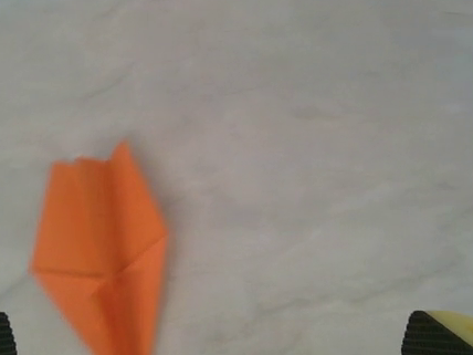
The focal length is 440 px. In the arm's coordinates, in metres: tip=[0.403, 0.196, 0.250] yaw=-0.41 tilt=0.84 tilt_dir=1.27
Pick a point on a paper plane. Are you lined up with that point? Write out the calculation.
Paper plane: pixel (105, 258)
Spot straight below the gripper: (249, 340)
Offset right in the picture ≈ -0.103 m
Offset up in the picture ≈ 0.058 m
Picture right, in the arm's axes = (cos(yaw), sin(yaw)) = (cos(-0.41), sin(-0.41)) = (0.917, -0.399)
Picture up, in the arm's axes = (-sin(yaw), cos(yaw)) = (0.399, 0.917)
Move = offset right × picture right + offset up × picture up = -0.103 × (0.917, -0.399) + 0.058 × (0.399, 0.917) = (-0.071, 0.094) m
Goal = tip + move = (0.403, 0.196) + (-0.071, 0.094) = (0.332, 0.290) m
Distance to move = √((-0.071)² + 0.094²) = 0.118 m
Lined up (within 0.02 m)? 0.118 ≥ 0.02, so no
